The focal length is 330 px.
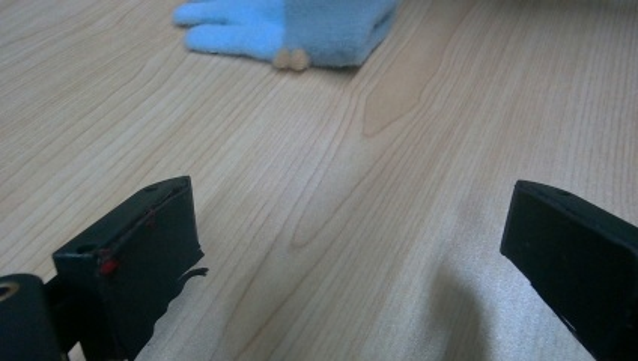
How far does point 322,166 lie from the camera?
5.37 inches

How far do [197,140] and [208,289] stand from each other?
0.07 metres

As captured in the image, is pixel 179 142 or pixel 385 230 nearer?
pixel 385 230

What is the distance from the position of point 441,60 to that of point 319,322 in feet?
0.47

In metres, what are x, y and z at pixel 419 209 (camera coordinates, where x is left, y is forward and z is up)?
(-0.038, 0.124, -0.011)

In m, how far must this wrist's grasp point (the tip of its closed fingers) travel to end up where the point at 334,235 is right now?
0.01

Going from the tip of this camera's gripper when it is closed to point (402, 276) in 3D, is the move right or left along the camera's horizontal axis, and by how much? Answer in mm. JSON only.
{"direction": "right", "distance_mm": 19}

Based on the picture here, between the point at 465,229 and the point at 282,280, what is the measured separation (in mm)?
68

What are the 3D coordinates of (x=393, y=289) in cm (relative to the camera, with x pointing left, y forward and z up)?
(-2.5, 10.8, -3.6)

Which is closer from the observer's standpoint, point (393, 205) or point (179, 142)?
point (393, 205)

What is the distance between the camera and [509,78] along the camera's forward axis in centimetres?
16.2

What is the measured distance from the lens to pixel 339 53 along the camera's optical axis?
0.16 metres

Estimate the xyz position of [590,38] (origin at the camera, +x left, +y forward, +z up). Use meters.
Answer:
(-0.148, 0.177, 0.078)

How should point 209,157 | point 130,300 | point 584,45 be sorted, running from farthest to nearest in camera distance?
1. point 584,45
2. point 209,157
3. point 130,300

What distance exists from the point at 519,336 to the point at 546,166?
0.232 ft

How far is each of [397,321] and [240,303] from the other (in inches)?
2.02

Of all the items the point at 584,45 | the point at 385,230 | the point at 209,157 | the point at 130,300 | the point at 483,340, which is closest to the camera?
the point at 130,300

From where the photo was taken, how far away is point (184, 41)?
19.0 centimetres

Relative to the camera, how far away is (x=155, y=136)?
0.492ft

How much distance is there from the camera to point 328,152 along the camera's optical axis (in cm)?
14.0

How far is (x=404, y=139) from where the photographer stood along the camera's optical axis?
0.14 m

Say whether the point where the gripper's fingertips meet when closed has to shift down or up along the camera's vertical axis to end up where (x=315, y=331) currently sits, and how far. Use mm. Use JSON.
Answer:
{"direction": "down", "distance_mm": 40}

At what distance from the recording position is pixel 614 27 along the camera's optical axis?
0.18 meters

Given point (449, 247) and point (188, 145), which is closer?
point (449, 247)

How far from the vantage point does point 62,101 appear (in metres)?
0.17

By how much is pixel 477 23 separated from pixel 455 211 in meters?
0.13

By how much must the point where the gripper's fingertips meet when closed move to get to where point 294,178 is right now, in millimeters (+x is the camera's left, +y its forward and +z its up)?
(20, 20, 9)
